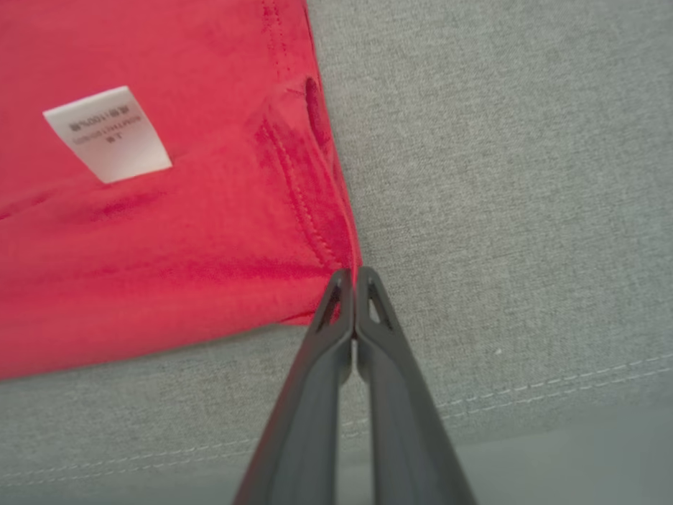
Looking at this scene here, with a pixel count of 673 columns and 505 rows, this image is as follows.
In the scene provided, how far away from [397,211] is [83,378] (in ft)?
0.490

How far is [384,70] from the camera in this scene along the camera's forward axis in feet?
0.497

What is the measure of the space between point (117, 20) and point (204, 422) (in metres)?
0.187

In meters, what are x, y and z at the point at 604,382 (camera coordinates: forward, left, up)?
(0.129, -0.100, -0.049)

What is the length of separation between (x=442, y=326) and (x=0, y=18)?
26.0cm

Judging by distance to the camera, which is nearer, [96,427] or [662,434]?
[662,434]

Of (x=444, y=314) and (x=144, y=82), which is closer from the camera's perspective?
(x=444, y=314)

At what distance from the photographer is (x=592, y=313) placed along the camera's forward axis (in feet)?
0.428

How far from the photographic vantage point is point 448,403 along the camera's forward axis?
13.5cm

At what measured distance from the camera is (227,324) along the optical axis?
142 mm

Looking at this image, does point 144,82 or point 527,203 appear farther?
point 144,82

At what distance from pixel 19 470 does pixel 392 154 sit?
0.215m

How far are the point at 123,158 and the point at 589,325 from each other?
0.191 m

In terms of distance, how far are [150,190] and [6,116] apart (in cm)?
9.1

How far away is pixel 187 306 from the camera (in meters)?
0.145

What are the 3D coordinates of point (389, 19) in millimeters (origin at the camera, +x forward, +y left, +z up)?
(156, -24, 104)

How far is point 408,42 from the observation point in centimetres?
15.3

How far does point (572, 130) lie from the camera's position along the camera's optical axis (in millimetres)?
139

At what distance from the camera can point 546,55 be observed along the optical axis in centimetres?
14.5

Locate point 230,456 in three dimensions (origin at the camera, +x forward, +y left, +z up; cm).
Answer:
(14.3, 4.3, -8.3)

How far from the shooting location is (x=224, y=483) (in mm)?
144
